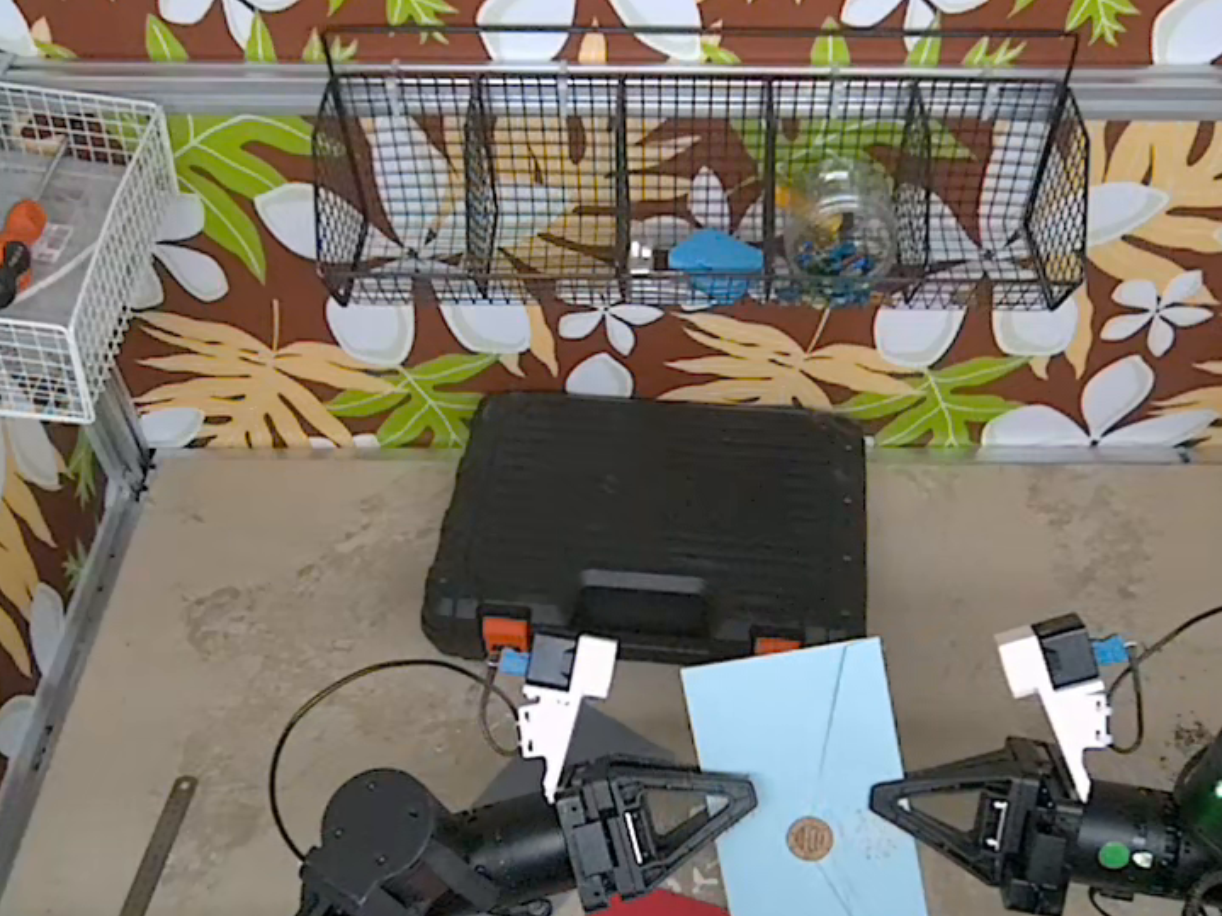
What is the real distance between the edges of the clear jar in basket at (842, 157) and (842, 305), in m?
0.114
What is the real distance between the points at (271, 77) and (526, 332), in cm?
31.1
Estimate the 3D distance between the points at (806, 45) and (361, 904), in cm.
70.3
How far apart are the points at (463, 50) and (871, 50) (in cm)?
30.9
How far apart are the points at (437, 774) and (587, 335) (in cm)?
42.7
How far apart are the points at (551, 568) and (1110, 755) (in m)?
0.518
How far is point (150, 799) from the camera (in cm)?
99.4
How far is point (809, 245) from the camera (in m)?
0.987
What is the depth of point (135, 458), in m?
1.249
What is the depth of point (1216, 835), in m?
0.612
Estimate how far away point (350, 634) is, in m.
1.099
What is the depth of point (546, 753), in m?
0.681
